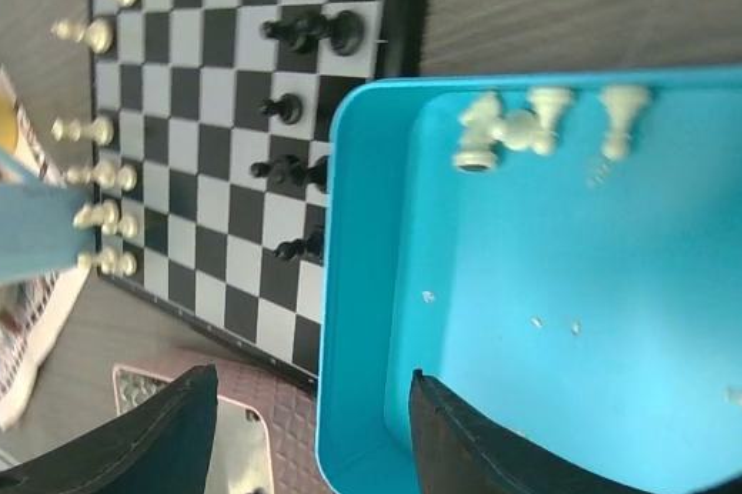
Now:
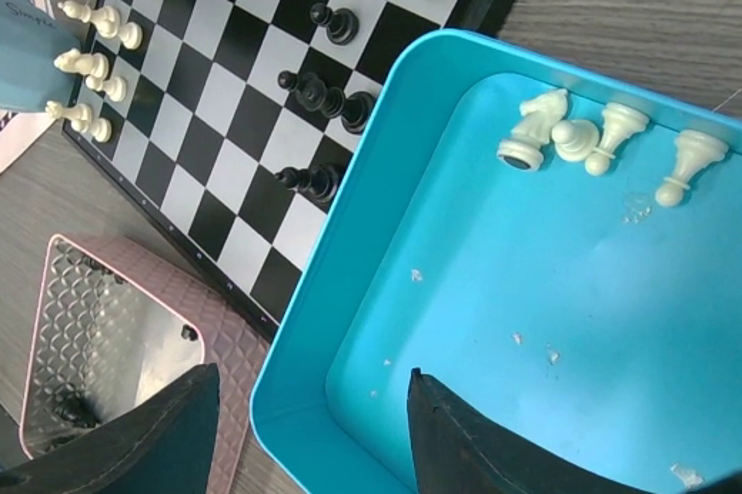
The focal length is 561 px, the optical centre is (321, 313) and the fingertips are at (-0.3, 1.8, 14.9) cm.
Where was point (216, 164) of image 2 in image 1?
[227, 260]
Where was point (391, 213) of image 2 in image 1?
[385, 248]
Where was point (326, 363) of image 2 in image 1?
[378, 401]
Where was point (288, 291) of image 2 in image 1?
[317, 346]
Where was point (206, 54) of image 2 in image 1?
[190, 171]
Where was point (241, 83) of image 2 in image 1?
[226, 184]
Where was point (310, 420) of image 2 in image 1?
[380, 458]
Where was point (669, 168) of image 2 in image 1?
[606, 125]
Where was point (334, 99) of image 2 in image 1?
[298, 172]
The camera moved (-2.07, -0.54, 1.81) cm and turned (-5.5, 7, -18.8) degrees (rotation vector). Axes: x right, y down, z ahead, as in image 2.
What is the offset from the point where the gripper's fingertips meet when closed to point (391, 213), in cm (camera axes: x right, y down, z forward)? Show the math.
Match in image 1: (385, 248)
Lens distortion: small
Corrected for the turn = (385, 248) rotated by (5.5, -7, 18.8) degrees = (344, 208)
Shift in x = 344 - 391 = -47 px
Pixels from centre = 344 - 321 = 23 px
Depth = (focal length * move right - pixels from centre * move ahead) / shift = (561 * (-2.07) - 23 * 1.81) / (-47) = (-1161.27 - 41.63) / (-47) = -1202.9 / (-47) = 25.6 cm
Right of the camera = (x - centre x) * depth / focal length = (391 - 321) * 25.6 / 561 = 3.2 cm
Down from the camera = (y - centre y) * depth / focal length = (213 - 313) * 25.6 / 561 = -4.6 cm
Offset = (right, down, depth) - fingertips = (3.2, -4.6, 25.6) - (-0.3, 1.8, 14.9) = (3.5, -6.4, 10.7) cm
Between the fingers? no
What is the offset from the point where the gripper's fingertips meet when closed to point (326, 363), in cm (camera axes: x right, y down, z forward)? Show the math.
Match in image 1: (378, 401)
Lens distortion: small
Corrected for the turn = (378, 401) rotated by (5.5, -7, 18.8) degrees = (288, 350)
Shift in x = 288 - 326 = -38 px
Pixels from centre = 288 - 321 = -33 px
Depth = (focal length * move right - pixels from centre * move ahead) / shift = (561 * (-2.07) - (-33) * 1.81) / (-38) = (-1161.27 - (-59.73)) / (-38) = -1101.54 / (-38) = 29.0 cm
Right of the camera = (x - centre x) * depth / focal length = (326 - 321) * 29.0 / 561 = 0.3 cm
Down from the camera = (y - centre y) * depth / focal length = (363 - 313) * 29.0 / 561 = 2.6 cm
Offset = (right, down, depth) - fingertips = (0.3, 2.6, 29.0) - (-0.3, 1.8, 14.9) = (0.6, 0.8, 14.1) cm
Between the fingers? no
